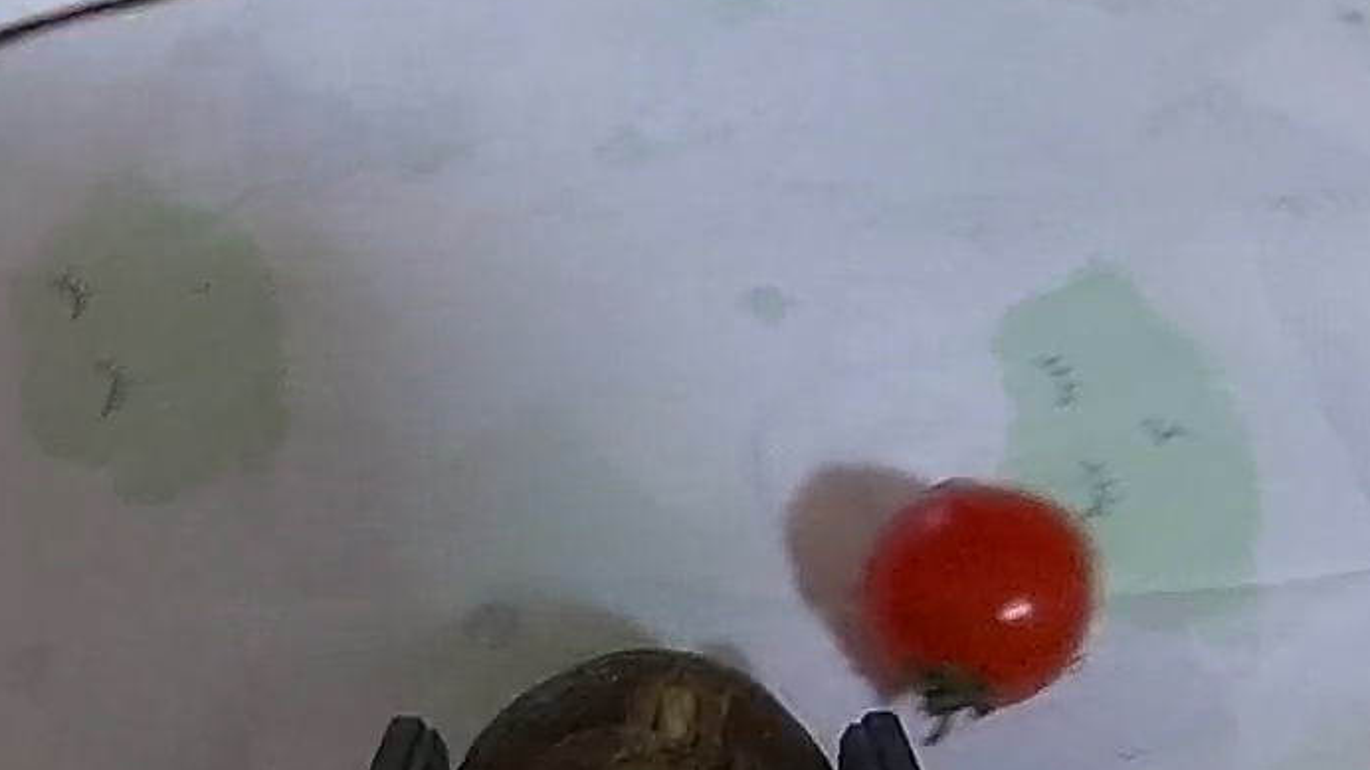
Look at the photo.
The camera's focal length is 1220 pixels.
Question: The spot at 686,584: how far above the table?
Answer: Measured up from the table, the spot at 686,584 is at 0.0 inches.

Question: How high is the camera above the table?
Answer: The camera is 5.3 inches above the table.

